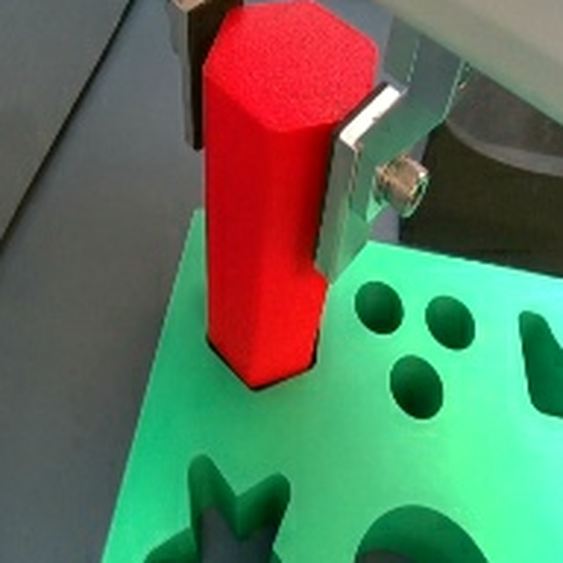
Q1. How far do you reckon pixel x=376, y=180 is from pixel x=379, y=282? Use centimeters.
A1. 11.2 cm.

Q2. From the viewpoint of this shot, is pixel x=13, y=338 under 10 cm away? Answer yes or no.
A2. No.

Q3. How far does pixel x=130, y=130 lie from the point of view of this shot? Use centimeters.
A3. 32.7 cm.

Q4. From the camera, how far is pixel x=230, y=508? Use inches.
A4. 7.3 in.

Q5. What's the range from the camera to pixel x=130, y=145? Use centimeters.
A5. 32.0 cm.

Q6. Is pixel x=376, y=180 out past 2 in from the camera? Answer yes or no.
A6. Yes.

